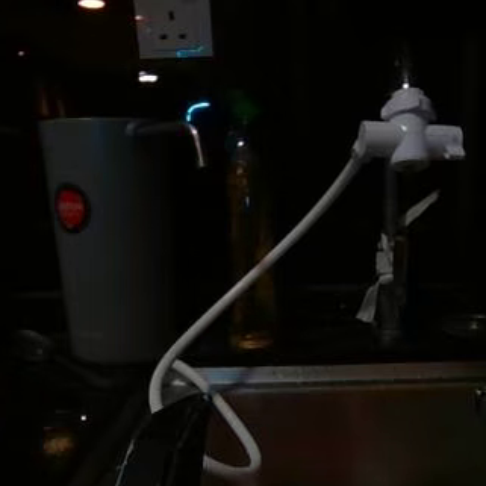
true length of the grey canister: 233 millimeters
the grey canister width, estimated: 107 millimeters
